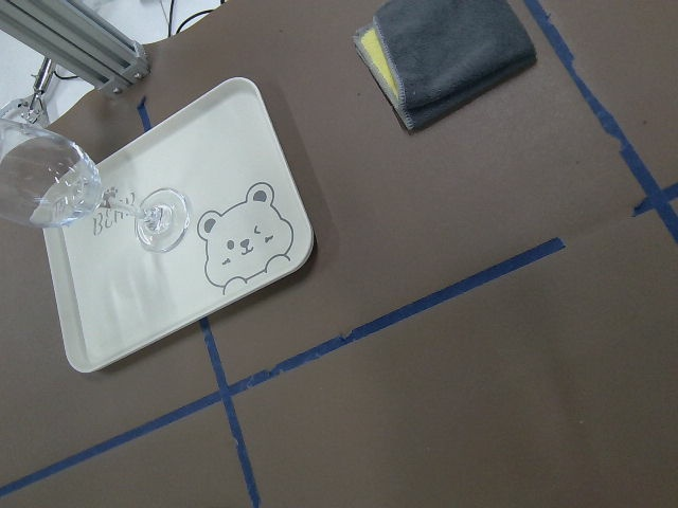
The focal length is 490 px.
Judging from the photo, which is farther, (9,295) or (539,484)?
(9,295)

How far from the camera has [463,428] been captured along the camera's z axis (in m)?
0.377

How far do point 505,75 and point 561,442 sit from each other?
0.964 ft

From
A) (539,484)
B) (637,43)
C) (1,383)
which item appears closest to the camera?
(539,484)

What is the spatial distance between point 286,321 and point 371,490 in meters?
0.158

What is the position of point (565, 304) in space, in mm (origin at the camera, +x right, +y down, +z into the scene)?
(169, 39, 367)

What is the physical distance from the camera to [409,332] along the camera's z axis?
0.406 meters

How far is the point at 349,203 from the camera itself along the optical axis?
1.469ft

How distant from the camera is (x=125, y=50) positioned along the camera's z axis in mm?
535

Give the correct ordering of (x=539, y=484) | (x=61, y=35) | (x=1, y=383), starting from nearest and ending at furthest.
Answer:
(x=539, y=484) < (x=61, y=35) < (x=1, y=383)

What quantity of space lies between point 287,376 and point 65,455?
274mm

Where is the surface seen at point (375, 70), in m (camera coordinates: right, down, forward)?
(0.033, -0.170, 0.457)

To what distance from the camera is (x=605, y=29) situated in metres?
0.394

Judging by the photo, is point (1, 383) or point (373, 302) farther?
point (1, 383)

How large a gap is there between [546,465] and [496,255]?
0.158 metres

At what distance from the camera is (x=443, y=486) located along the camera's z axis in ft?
1.228

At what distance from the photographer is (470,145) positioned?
416mm

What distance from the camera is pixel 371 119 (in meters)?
0.456

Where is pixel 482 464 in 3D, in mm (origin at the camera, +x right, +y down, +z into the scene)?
(107, 159, 367)

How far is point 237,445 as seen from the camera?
443 mm

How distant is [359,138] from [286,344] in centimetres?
20.2

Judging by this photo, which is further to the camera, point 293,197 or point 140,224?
point 140,224

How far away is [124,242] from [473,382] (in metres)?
0.390
